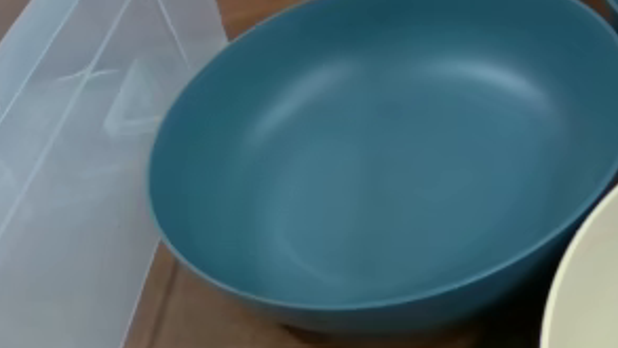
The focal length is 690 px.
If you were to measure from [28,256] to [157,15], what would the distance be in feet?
0.477

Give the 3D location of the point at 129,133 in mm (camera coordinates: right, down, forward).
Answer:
(-79, -18, 305)

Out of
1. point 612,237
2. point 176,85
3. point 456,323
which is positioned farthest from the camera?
point 176,85

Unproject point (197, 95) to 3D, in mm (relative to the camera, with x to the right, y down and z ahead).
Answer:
(-54, -38, 337)

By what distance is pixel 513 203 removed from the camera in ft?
0.944

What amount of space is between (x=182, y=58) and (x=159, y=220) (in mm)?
121

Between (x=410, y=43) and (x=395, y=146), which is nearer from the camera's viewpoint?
(x=395, y=146)

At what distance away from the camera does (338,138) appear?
0.351 metres

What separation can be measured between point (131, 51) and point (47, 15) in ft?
0.224

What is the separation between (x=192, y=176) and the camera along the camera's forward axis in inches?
12.50

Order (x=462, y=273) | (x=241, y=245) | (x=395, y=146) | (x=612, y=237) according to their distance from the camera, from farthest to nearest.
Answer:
(x=395, y=146) → (x=241, y=245) → (x=462, y=273) → (x=612, y=237)

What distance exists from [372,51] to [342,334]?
17.9 cm

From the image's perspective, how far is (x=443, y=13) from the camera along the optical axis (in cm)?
35.1

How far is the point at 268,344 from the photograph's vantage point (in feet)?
0.897

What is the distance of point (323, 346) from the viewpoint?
0.871 feet

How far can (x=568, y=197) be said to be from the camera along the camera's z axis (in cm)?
26.4

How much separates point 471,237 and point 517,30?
0.359 ft

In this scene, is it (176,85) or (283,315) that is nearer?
(283,315)

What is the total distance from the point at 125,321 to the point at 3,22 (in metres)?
0.258

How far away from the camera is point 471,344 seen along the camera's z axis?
0.248 m

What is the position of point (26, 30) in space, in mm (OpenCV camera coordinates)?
(-94, -48, 230)

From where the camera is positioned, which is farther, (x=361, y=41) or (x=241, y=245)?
(x=361, y=41)

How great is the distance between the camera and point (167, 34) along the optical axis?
1.134ft
